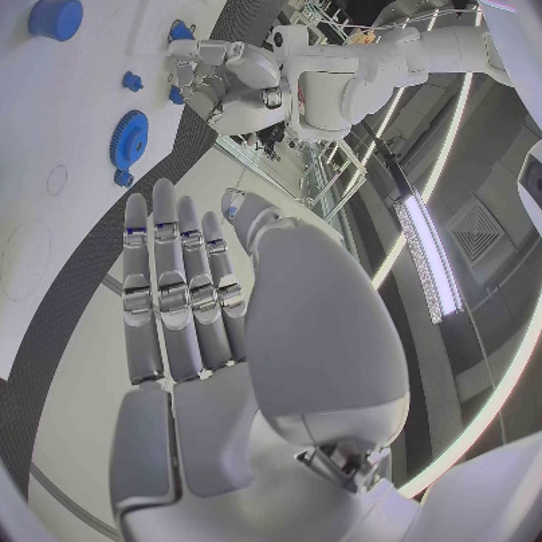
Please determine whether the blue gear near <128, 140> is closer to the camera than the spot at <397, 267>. Yes.
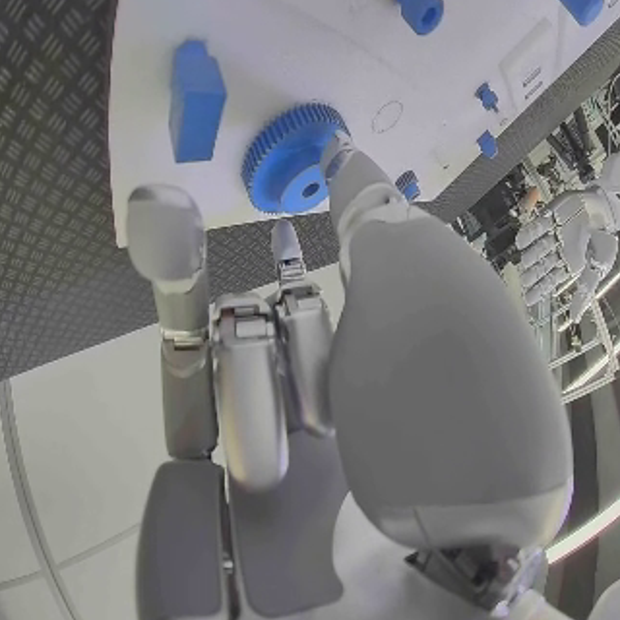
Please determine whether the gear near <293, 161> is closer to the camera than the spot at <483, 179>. Yes.
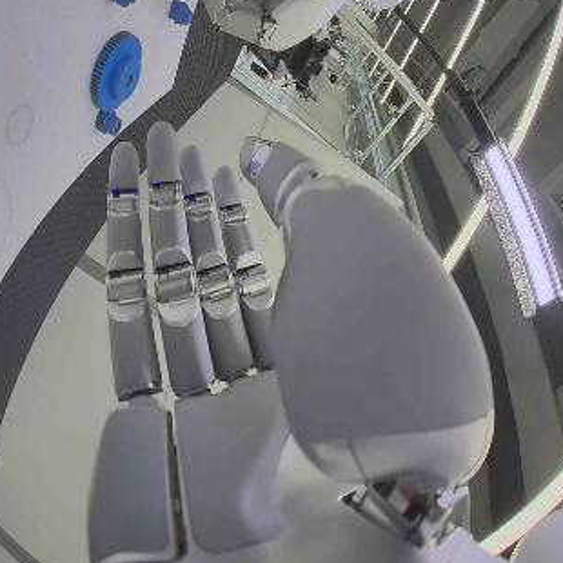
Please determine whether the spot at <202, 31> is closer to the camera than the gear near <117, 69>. No.
